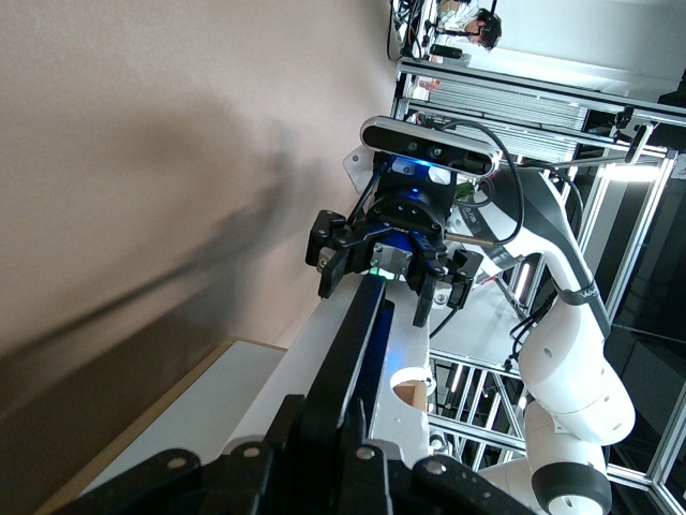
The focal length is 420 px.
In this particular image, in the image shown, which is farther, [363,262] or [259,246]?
[259,246]

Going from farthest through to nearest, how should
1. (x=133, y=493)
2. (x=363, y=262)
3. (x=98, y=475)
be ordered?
(x=363, y=262) → (x=98, y=475) → (x=133, y=493)

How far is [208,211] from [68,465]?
0.19m

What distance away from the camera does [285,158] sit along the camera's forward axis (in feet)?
1.58

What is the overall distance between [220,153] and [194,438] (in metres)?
0.21

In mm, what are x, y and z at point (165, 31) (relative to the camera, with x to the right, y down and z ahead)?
(-102, -130, 233)

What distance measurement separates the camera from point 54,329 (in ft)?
0.67

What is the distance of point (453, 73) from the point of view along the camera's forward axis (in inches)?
49.05

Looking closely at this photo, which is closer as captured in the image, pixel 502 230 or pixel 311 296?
pixel 502 230

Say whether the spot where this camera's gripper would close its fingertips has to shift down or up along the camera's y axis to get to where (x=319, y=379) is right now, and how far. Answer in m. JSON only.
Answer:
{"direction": "up", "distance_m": 0.020}

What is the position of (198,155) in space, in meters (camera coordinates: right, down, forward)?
(-0.107, -0.077, 0.299)

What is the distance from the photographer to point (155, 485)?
10.0 cm

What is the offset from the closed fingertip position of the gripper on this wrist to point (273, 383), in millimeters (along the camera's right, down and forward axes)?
(-27, 0, 48)

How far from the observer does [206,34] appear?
27.1 centimetres

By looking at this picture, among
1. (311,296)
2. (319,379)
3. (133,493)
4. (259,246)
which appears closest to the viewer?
(133,493)

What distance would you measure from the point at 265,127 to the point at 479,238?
27.3 centimetres

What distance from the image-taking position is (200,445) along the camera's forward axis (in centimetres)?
28.5

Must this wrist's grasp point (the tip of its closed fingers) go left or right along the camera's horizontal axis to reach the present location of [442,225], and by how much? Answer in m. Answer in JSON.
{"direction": "right", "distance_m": 0.094}

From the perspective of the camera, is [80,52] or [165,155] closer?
[80,52]

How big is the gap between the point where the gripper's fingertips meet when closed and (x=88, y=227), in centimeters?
15.3

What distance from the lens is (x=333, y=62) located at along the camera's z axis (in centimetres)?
58.2

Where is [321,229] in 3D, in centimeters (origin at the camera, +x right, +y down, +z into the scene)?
(-2.1, -2.8, 35.1)

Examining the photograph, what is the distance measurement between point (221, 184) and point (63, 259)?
0.16 m

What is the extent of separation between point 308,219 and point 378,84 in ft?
1.77

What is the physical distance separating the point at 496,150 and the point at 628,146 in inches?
44.80

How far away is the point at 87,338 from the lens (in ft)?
0.75

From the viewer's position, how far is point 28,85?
163mm
